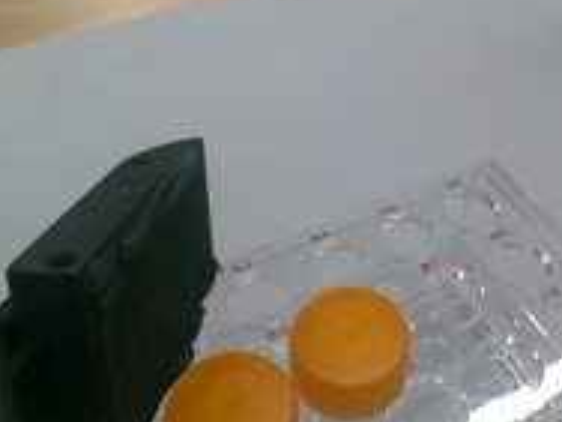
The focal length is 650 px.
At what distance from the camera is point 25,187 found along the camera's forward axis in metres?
0.31

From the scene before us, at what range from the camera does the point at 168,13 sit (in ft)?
1.31

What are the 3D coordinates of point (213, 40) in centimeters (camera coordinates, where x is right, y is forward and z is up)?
(-3.8, 38.1, 9.9)

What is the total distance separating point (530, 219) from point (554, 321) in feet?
0.12

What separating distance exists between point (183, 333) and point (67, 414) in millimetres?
28

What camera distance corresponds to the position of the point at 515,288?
178 millimetres

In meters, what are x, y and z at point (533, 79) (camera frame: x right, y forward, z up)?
(0.145, 0.353, 0.076)

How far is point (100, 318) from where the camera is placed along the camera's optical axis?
0.226 feet

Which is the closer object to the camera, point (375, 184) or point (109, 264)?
point (109, 264)

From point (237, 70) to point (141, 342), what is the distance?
0.30m

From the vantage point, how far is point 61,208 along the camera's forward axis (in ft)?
0.98

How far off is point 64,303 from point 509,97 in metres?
0.32

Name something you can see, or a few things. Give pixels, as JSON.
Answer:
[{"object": "clear well plate", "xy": [497, 303]}]

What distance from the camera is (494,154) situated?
0.31m

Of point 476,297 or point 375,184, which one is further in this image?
point 375,184

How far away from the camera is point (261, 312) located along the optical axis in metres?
0.18

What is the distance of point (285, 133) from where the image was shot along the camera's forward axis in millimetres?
327
